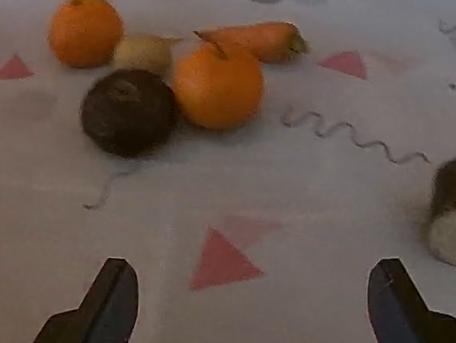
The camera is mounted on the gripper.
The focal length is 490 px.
- direct distance the carrot near x=273, y=41–the dark round fruit near x=126, y=109 (millimeters): 81
- the dark round fruit near x=126, y=109 est. width (millimeters): 39
- more distant of the dark round fruit near x=126, y=109 / the carrot: carrot
